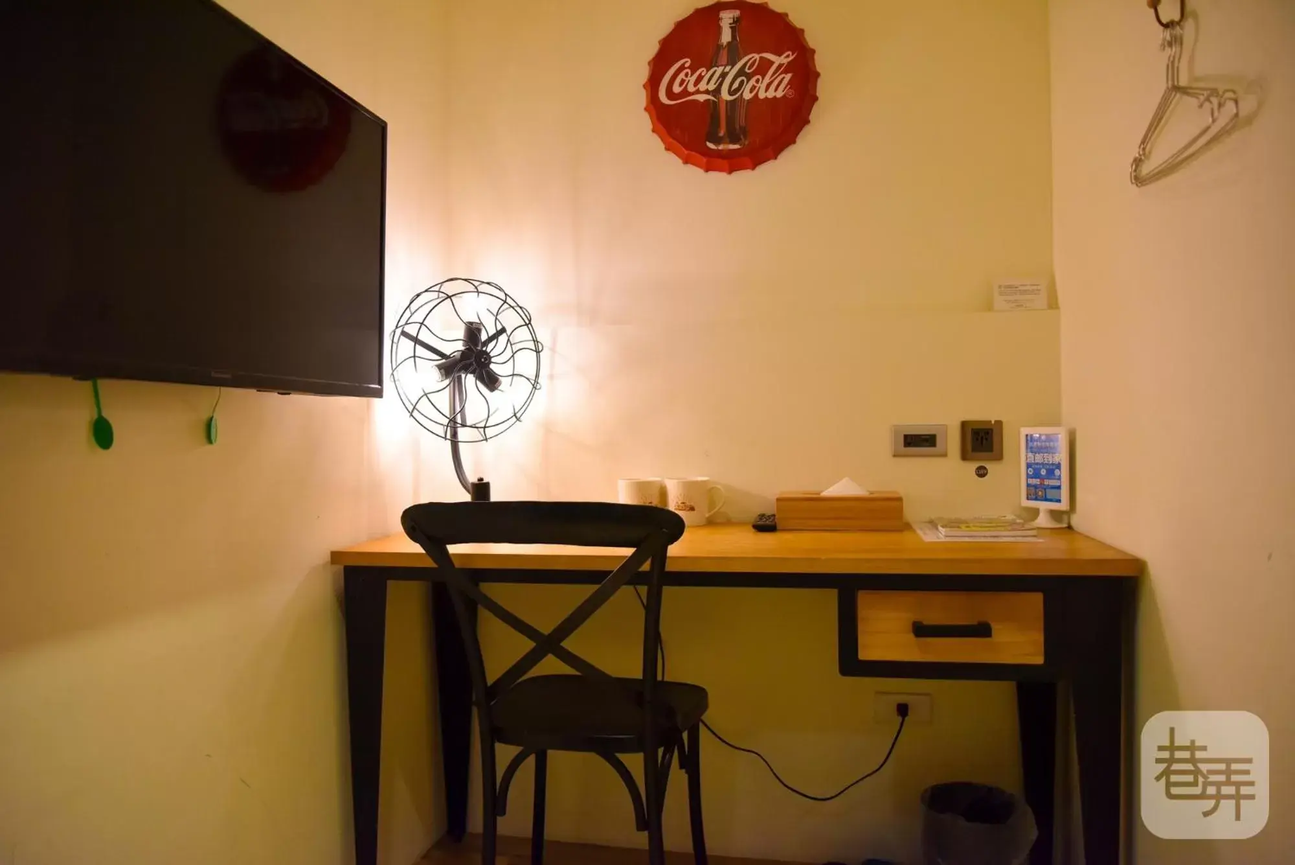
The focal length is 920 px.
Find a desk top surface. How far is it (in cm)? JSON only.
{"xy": [791, 556], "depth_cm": 133.9}
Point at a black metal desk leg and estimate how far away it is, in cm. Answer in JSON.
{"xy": [452, 707], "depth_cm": 178.9}
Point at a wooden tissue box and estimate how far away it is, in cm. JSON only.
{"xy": [840, 512], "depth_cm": 160.5}
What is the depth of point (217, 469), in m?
1.272
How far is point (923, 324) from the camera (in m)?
1.681
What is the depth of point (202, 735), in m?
1.238
